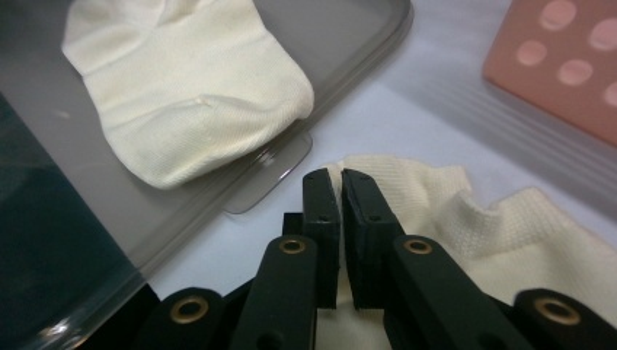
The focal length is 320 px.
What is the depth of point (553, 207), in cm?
8.5
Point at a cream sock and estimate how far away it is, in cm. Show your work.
Location: (198, 85)
Edge pixels: (97, 109), (264, 27)
Span in the image = √((264 - 97)² + (109 - 27)²) = 186 px
Actual span ≈ 8.1 cm
Depth = focal length · actual span / span in the image = 320 · 8.1 / 186 = 13.9 cm
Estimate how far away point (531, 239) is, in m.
0.085
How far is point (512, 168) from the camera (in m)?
0.116
